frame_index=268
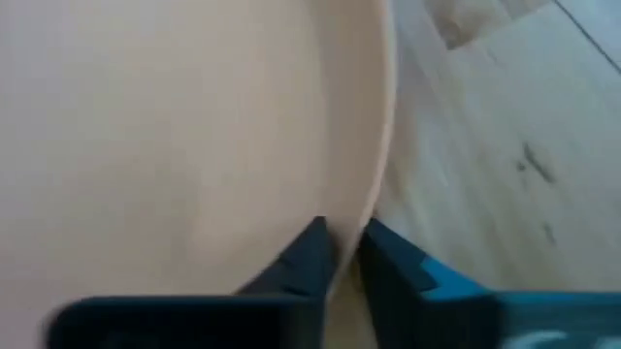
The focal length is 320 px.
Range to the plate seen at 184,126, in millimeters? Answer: About 117 millimetres.
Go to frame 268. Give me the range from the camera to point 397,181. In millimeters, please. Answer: About 102 millimetres.
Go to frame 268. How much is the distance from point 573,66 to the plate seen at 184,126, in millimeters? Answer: About 127 millimetres.
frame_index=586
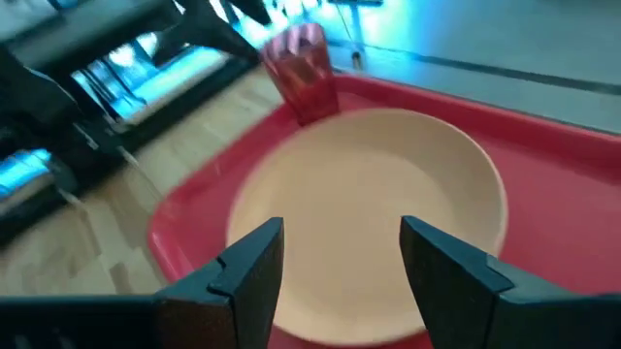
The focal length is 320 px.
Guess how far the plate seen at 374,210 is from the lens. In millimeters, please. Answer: About 314 millimetres.
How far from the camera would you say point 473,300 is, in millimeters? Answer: About 65 millimetres.
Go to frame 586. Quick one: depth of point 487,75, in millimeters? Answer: About 1754 millimetres.
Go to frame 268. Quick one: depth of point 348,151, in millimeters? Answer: About 100 millimetres.
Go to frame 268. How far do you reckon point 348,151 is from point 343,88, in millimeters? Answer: About 21 millimetres.
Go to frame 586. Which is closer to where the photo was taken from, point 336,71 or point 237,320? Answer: Point 237,320.
